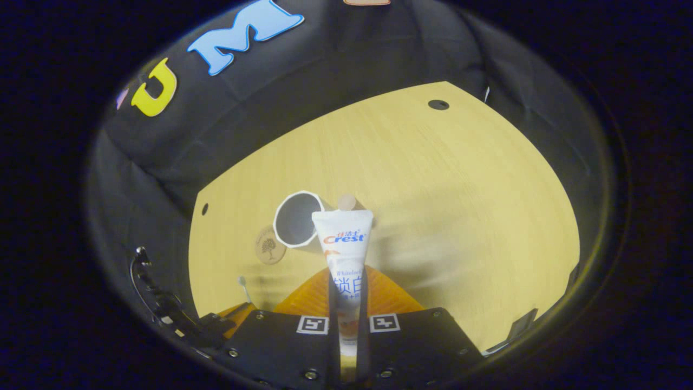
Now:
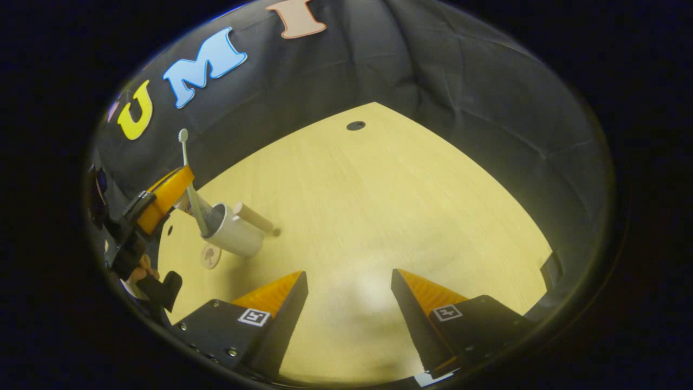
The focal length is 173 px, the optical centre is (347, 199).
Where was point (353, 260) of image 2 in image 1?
[464, 259]
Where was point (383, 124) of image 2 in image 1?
[468, 109]
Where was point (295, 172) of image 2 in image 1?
[384, 150]
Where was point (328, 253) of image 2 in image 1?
[441, 251]
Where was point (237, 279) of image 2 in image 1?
hidden
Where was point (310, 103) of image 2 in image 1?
[380, 72]
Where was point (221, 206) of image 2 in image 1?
[310, 195]
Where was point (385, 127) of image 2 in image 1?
[471, 112]
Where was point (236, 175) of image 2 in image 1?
[295, 146]
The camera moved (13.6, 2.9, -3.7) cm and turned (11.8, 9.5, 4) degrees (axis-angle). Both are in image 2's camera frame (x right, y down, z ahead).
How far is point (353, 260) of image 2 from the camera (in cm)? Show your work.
Same point in image 1: (464, 259)
Lens distortion: too large to triangulate
Depth ≈ 23.3 cm
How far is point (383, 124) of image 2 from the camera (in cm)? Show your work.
Same point in image 1: (468, 109)
Lens distortion: too large to triangulate
Depth ≈ 44.0 cm
